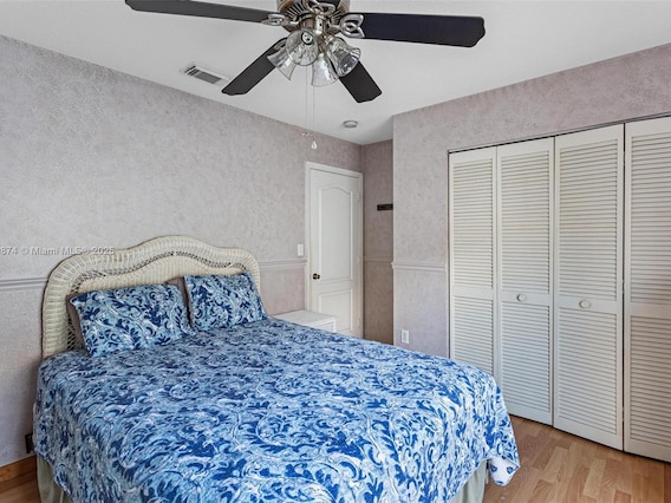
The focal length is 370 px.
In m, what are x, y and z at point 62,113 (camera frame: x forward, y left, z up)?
(2.23, 1.61, 0.81)

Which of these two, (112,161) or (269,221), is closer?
(112,161)

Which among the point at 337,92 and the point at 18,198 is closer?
the point at 18,198

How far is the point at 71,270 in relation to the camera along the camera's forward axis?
2221 mm

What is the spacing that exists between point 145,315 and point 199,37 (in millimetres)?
1585

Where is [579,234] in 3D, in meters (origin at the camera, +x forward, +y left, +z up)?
(2.38, -1.56, 0.11)

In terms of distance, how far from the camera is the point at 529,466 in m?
2.10

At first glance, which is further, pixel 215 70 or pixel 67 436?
pixel 215 70

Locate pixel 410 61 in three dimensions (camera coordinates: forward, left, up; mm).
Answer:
(2287, -460, 1161)

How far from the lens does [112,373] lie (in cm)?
172

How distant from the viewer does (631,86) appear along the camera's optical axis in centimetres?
217

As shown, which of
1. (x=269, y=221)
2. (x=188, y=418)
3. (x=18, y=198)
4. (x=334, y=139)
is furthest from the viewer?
(x=334, y=139)

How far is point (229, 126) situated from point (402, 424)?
2644 mm

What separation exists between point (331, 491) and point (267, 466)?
0.60ft

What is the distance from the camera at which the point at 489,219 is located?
2782mm

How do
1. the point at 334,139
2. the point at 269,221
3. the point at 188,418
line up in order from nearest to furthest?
the point at 188,418, the point at 269,221, the point at 334,139

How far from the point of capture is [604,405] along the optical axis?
2298 millimetres

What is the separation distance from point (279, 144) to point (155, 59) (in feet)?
4.31

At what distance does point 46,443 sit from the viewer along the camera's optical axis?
5.81 ft

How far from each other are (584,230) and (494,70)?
3.85ft

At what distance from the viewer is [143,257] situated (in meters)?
2.53

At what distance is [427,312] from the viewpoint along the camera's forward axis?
124 inches

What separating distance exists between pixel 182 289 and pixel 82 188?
873 millimetres
